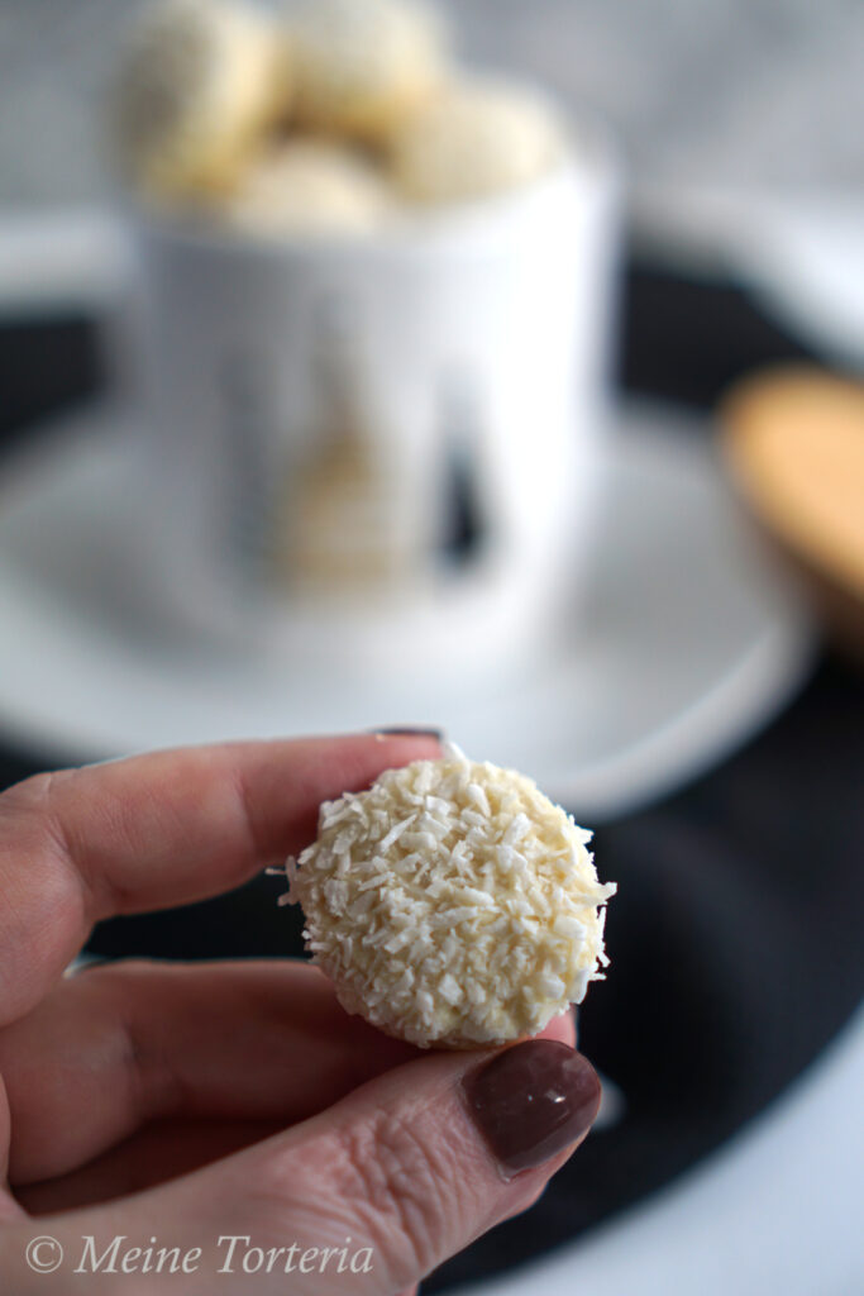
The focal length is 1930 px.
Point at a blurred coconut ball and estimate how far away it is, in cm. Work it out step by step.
Location: (475, 143)
Edge pixels: (391, 163), (559, 122)
Apparent size = √((559 − 391)² + (163 − 122)²) = 173 px
Real size ≈ 2.9 cm
Depth = focal length × real size ÷ apparent size = 1930 × 2.9 ÷ 173 = 32.4 cm
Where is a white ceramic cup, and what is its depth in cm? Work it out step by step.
Location: (381, 424)
Edge pixels: (171, 603), (617, 195)
Apparent size = √((617 − 171)² + (603 − 195)²) = 604 px
Real size ≈ 10.4 cm
Depth = focal length × real size ÷ apparent size = 1930 × 10.4 ÷ 604 = 33.2 cm
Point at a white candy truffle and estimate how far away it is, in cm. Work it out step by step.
Location: (452, 905)
Edge pixels: (305, 851), (605, 962)
Apparent size = √((605 − 305)² + (962 − 851)²) = 320 px
Real size ≈ 3.0 cm
Depth = focal length × real size ÷ apparent size = 1930 × 3.0 ÷ 320 = 18.1 cm
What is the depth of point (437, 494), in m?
0.335
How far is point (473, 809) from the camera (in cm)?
18.4
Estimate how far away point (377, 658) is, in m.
0.348
